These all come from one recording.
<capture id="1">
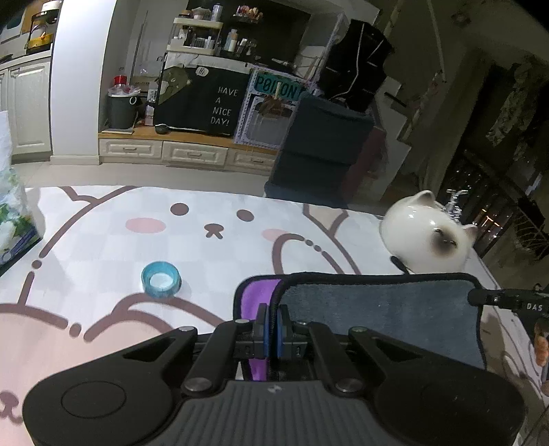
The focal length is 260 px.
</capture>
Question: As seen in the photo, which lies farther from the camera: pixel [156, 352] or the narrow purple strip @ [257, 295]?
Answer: the narrow purple strip @ [257, 295]

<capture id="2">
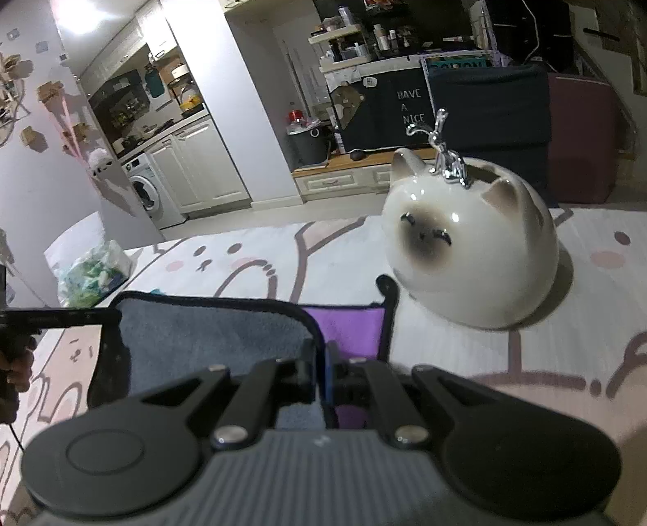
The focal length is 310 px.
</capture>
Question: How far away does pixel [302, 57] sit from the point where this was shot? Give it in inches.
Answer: roughly 74.7 in

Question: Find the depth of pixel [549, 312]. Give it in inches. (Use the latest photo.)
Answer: roughly 8.2 in

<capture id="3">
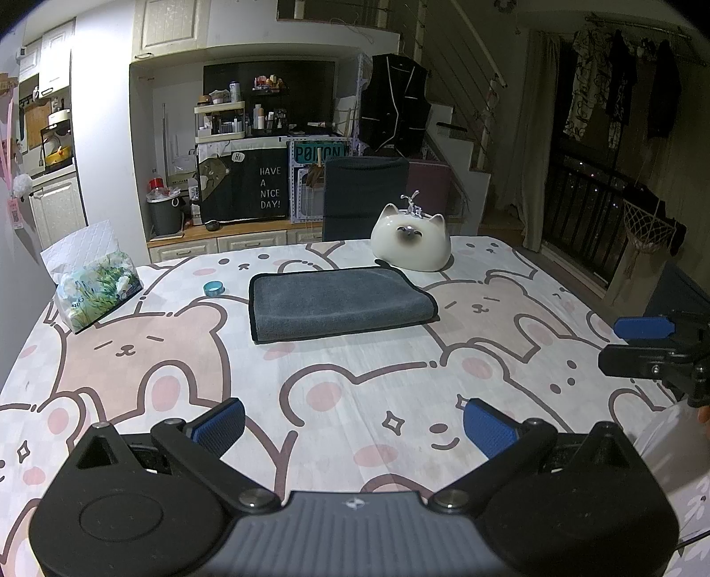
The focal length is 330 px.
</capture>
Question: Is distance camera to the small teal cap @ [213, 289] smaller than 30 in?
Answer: yes

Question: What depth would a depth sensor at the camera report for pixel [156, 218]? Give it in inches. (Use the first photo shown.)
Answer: roughly 11.6 in

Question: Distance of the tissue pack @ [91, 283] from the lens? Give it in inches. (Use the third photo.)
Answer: roughly 18.4 in

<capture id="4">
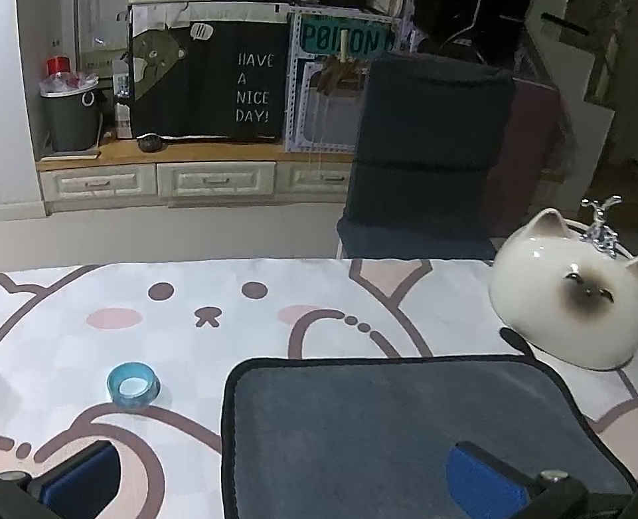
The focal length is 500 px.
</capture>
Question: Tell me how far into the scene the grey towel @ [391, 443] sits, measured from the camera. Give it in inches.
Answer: roughly 13.1 in

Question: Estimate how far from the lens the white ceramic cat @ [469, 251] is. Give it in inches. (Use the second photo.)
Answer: roughly 7.6 in

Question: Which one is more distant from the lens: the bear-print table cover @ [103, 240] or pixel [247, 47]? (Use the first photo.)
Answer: pixel [247, 47]

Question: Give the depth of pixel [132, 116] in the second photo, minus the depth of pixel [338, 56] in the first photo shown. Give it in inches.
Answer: 50.1 in

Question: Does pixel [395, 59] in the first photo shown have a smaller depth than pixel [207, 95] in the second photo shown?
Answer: yes

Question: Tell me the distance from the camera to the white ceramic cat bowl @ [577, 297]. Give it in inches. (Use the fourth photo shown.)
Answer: roughly 16.3 in

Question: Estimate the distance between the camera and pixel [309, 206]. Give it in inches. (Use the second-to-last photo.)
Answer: roughly 85.3 in

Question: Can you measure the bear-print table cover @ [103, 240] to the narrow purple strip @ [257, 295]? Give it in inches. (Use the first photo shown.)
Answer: roughly 7.3 in

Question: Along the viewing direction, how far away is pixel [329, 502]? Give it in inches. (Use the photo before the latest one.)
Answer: roughly 2.3 in

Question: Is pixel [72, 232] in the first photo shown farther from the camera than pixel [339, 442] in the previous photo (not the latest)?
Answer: no

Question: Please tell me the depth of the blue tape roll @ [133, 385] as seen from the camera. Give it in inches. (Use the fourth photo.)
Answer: roughly 13.8 in

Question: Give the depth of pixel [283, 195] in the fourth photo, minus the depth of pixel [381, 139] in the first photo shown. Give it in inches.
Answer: 14.9 in

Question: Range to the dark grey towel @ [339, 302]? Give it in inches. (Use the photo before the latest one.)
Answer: roughly 22.0 in

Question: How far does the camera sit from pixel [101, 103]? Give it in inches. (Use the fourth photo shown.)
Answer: roughly 74.4 in

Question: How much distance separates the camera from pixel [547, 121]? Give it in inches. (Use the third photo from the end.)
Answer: roughly 26.5 in

